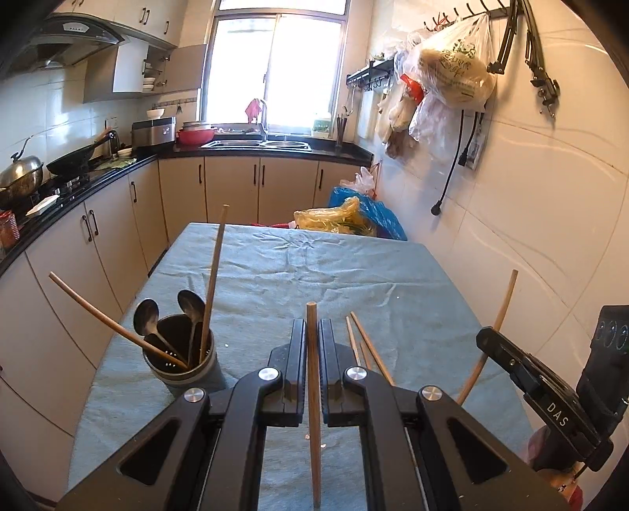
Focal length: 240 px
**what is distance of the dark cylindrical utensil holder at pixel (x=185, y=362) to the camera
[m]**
About 0.237 m

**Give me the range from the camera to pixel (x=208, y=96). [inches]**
About 62.5 in

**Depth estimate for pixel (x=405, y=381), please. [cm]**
About 31.4 cm

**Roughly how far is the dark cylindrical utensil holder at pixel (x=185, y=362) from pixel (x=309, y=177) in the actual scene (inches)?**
About 55.3 in

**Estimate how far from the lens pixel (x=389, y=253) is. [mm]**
About 623 mm

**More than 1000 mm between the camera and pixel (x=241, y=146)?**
Yes

